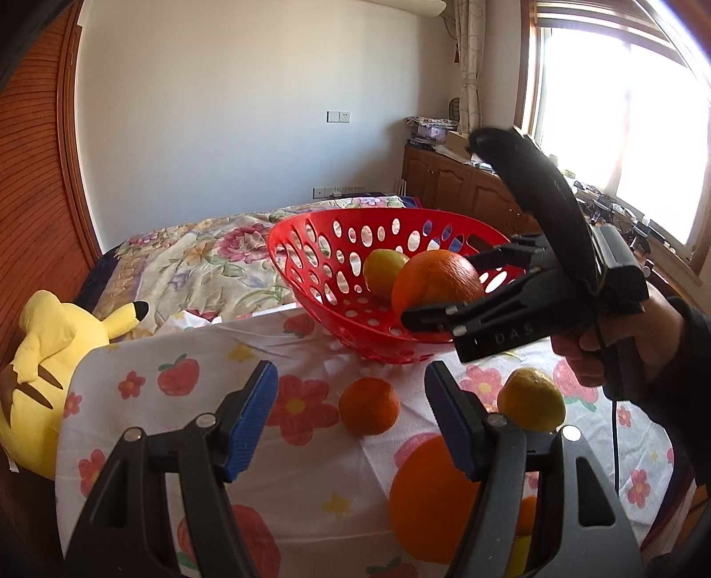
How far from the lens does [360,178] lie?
2.032m

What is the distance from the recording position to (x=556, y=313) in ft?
0.344

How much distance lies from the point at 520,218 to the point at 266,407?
151.7 cm

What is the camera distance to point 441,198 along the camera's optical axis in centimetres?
177.4

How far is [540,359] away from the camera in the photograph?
26.2cm

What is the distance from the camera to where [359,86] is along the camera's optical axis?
5.062 feet

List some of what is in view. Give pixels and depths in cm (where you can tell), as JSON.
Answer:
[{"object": "quilted bed", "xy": [200, 254], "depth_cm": 89.0}, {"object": "lemon", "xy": [385, 271], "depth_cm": 29.9}, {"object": "held orange", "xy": [438, 276], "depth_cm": 18.8}, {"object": "small mandarin", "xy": [369, 405], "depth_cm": 17.8}, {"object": "yellow plush toy", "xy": [49, 356]}, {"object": "basket", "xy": [356, 218], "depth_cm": 33.3}]

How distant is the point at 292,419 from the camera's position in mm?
202

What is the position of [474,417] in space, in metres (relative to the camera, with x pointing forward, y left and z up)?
(0.073, -0.038, -0.039)

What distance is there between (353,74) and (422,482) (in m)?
2.137

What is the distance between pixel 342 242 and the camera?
32.9cm

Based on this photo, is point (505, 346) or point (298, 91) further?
point (298, 91)

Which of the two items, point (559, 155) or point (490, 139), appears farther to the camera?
point (559, 155)

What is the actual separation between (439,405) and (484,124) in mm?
2197

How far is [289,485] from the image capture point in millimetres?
157

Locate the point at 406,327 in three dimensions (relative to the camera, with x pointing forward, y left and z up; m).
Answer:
(0.191, -0.038, -0.023)

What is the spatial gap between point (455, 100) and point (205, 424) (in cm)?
249.4
